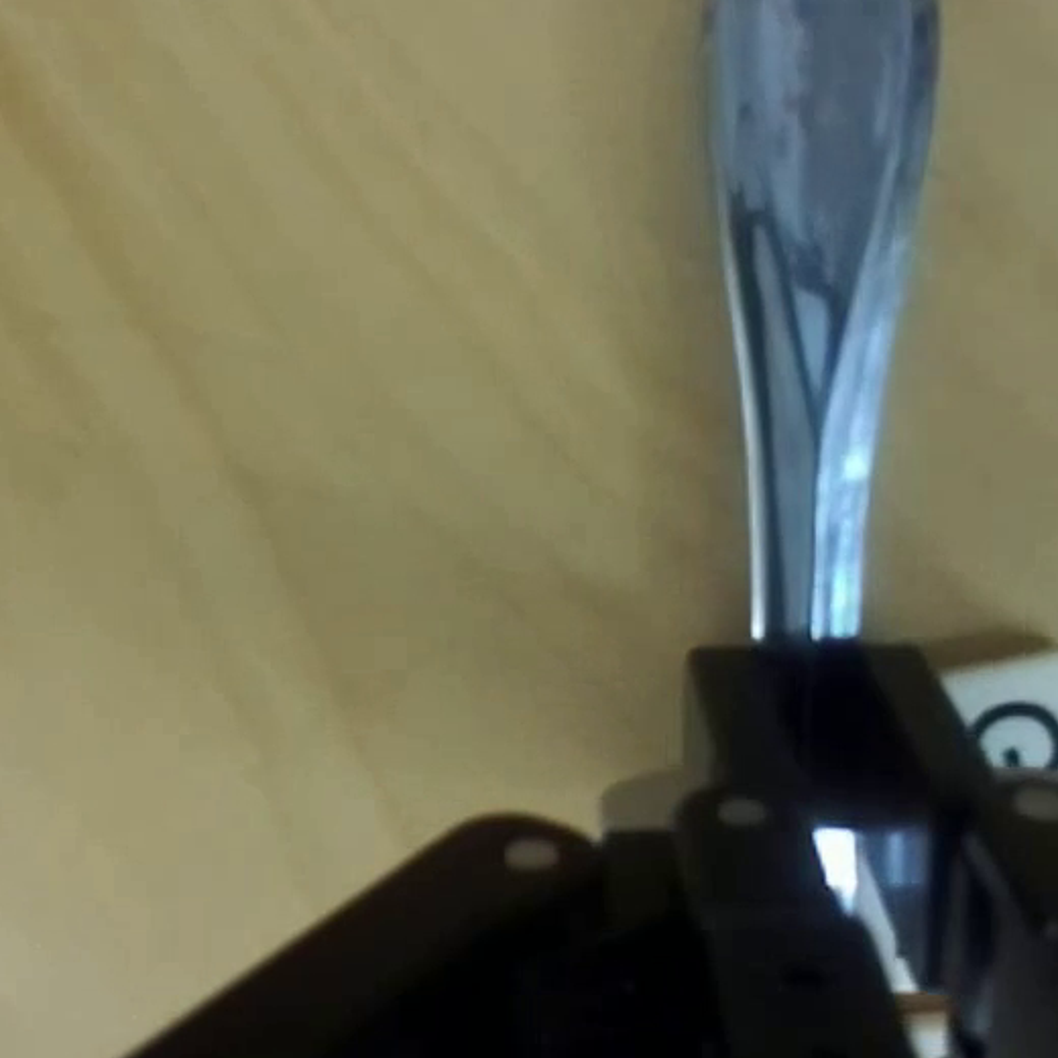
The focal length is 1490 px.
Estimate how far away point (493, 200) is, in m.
0.17
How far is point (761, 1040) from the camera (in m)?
0.09
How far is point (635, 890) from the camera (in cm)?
12.5
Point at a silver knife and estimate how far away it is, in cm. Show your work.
Location: (825, 90)
Edges: (723, 259), (910, 259)
Span in pixels = 910 − 723 = 187 px
Actual span ≈ 1.9 cm
Depth = focal length × actual span / span in pixels = 1490 × 1.9 / 187 = 15.1 cm
